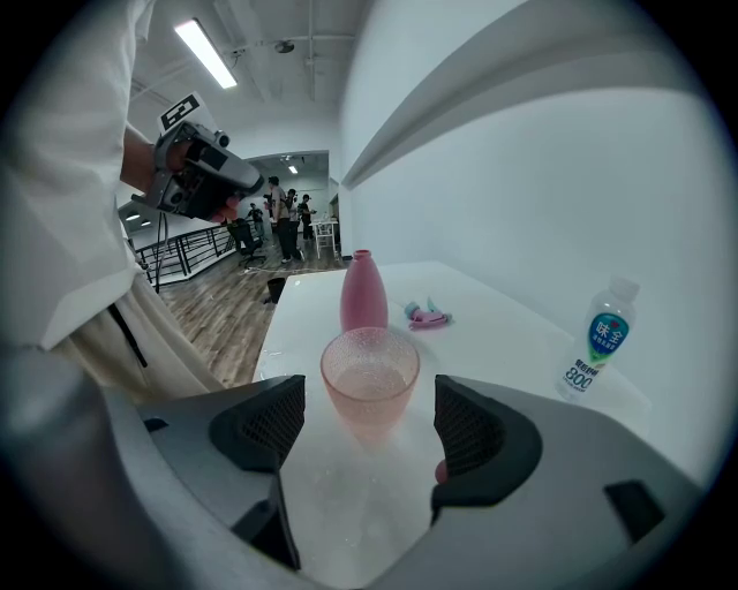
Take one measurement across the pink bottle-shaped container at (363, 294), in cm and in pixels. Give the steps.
Actual size ~ 6.3 cm
Edge pixels: (341, 291), (383, 287)
Apparent size = sqrt((383 - 341)**2 + (291 - 287)**2) = 42 px
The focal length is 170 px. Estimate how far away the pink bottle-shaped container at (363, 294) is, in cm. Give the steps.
Distance from the camera = focal length * actual size / apparent size = 170 * 6.3 / 42 = 25.5 cm
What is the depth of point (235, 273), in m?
2.96
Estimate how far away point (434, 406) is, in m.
0.18
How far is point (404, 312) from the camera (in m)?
0.38
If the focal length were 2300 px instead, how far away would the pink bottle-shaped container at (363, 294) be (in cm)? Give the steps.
Distance from the camera = focal length * actual size / apparent size = 2300 * 6.3 / 42 = 345.0 cm
